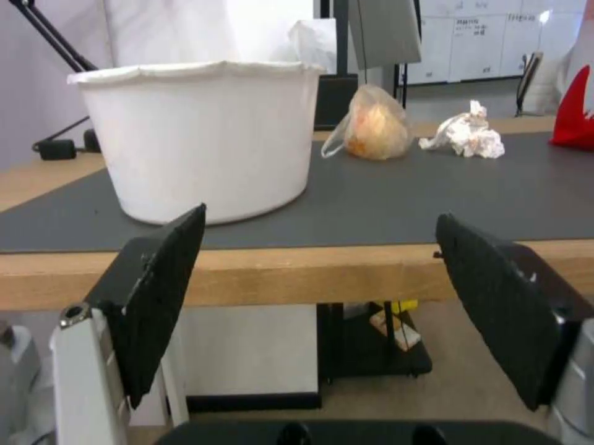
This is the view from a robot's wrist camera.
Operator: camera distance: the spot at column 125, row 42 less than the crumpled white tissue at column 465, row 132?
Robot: No
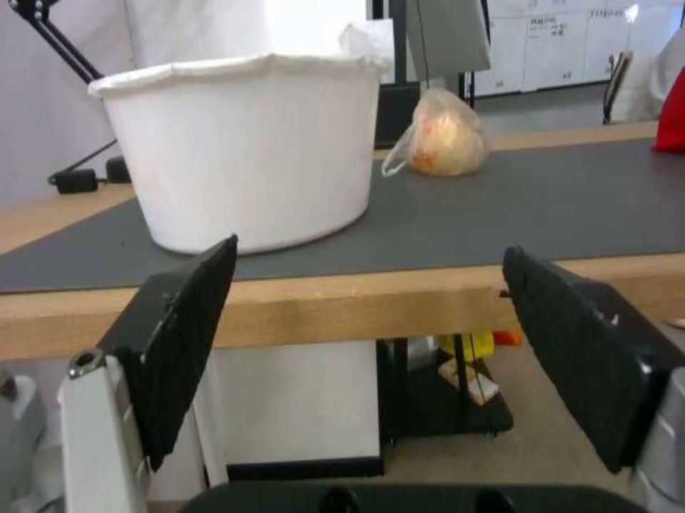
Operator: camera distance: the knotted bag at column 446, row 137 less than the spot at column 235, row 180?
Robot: No
